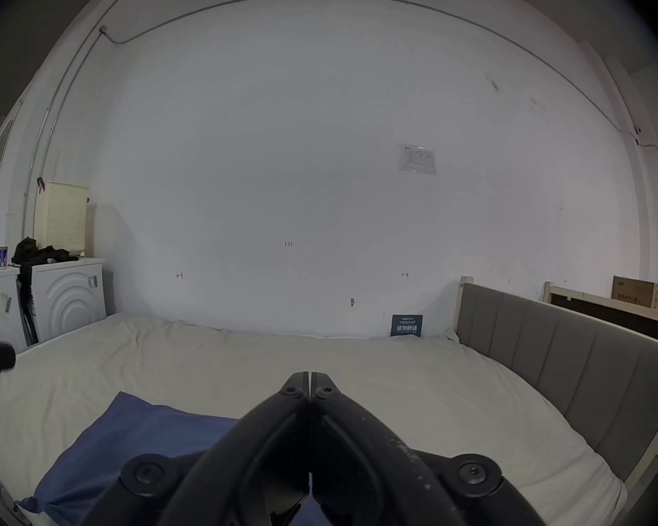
Estimate how far the surface at column 205, row 133 lies from the surface at column 241, row 95 in the physical scene.
=> 0.320 meters
What's the range from the camera to the surface at column 254, row 237?
=> 1.162 meters
What's the length of the vector from the surface at column 240, row 126 to the surface at column 164, row 305?
=> 1.143 meters
Let me know the depth of the surface at column 316, row 74.
=> 1.116 meters
